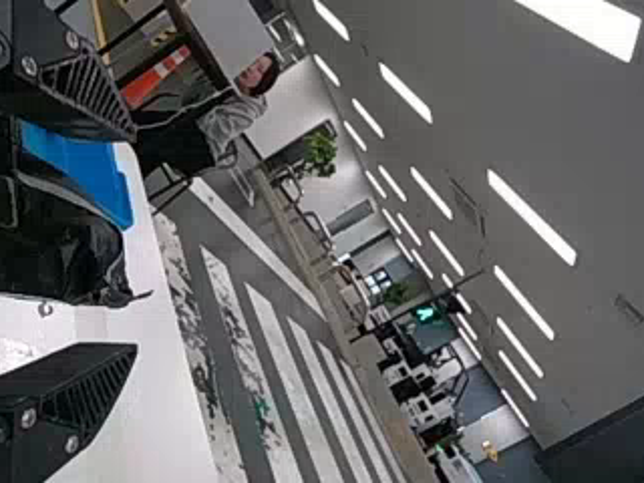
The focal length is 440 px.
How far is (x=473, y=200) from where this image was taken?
587.9 centimetres

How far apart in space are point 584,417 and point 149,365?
783.1 centimetres

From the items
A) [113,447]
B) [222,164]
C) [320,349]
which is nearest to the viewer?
[113,447]

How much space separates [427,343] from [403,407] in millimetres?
1492

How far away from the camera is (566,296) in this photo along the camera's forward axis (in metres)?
4.953

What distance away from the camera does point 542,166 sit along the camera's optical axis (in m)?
3.884

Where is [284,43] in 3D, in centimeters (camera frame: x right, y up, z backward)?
(-66.6, 349.5, -762.5)

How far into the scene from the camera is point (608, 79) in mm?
2670

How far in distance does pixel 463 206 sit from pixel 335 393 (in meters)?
3.192

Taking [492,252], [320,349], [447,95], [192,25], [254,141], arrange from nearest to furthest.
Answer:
1. [192,25]
2. [447,95]
3. [320,349]
4. [492,252]
5. [254,141]

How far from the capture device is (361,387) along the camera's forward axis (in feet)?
21.677

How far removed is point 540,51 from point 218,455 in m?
3.228

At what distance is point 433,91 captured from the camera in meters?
5.096

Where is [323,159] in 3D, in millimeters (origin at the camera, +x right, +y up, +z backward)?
(1, 1457, -7827)

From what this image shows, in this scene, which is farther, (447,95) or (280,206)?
(280,206)

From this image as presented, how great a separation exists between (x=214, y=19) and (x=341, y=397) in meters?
4.244

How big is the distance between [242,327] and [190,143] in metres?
1.561

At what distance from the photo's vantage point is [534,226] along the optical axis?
4.554 m

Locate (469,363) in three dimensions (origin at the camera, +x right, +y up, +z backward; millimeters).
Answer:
(3307, -2748, -10141)

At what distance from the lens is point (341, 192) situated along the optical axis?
798.6 cm

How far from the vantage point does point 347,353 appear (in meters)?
6.779

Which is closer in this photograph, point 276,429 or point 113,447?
point 113,447

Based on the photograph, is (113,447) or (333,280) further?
(333,280)
